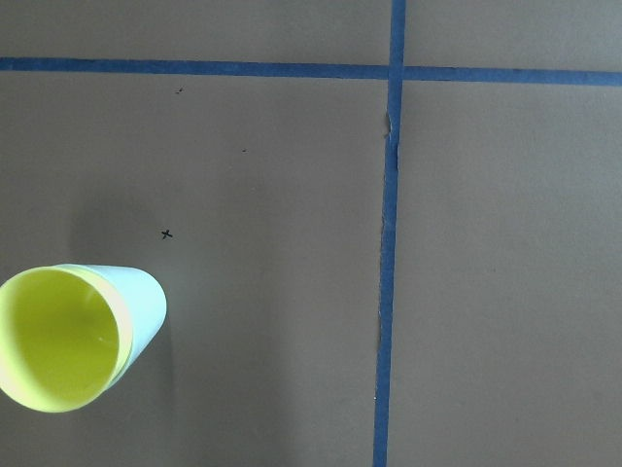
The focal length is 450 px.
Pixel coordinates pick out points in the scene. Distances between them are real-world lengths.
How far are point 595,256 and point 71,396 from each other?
0.36 meters

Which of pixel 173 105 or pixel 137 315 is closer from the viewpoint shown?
pixel 137 315

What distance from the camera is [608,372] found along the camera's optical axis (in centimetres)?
33.3

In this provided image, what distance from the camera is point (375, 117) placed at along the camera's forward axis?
33.0cm

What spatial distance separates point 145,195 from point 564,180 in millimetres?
310

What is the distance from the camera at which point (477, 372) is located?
0.34 meters

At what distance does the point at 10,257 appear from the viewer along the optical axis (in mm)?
338

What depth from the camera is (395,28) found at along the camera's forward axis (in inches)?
12.93

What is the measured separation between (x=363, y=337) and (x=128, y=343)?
165mm

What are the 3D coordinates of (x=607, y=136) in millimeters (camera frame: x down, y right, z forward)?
(-70, 217, 328)

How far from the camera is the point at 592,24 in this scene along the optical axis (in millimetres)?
326

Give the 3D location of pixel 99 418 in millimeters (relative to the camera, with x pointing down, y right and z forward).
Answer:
(142, -161, 340)

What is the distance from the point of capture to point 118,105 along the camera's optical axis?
1.095ft

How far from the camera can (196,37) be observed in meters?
0.33

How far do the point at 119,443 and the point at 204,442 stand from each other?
0.07 metres

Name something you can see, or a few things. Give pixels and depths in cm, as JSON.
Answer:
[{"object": "yellow cup", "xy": [58, 341], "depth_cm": 29.3}, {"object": "green cup", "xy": [143, 302], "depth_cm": 28.8}]

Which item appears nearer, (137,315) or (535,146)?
(137,315)
